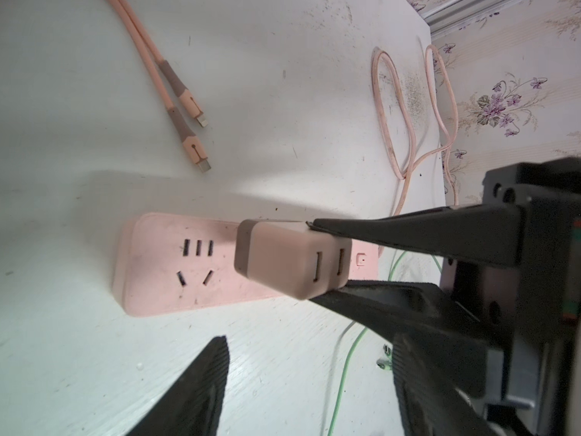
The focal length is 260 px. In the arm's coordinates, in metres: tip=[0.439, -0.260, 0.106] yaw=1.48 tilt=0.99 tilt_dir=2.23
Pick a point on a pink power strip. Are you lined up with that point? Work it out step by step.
Pink power strip: at (174, 271)
Where the gripper would land if it went straight down: (216, 312)
Error right in the image ≈ -0.023 m
Error up in the image ≈ 0.023 m
Image right, in the arm's axes = (cos(yaw), sin(yaw)) = (cos(1.48), sin(1.48)) = (0.091, 0.996)
Image up, in the arm's axes = (-sin(yaw), cos(yaw)) = (-0.996, 0.091)
Move = error right × image right + error up × image up = -0.023 × (0.091, 0.996) + 0.023 × (-0.996, 0.091) = (-0.025, -0.021) m
New position = tip + move = (0.439, -0.260) + (-0.025, -0.021) = (0.414, -0.281) m
Distance to move = √((-0.025)² + (-0.021)²) = 0.033 m
Lined up (within 0.02 m)? 0.033 ≥ 0.02, so no
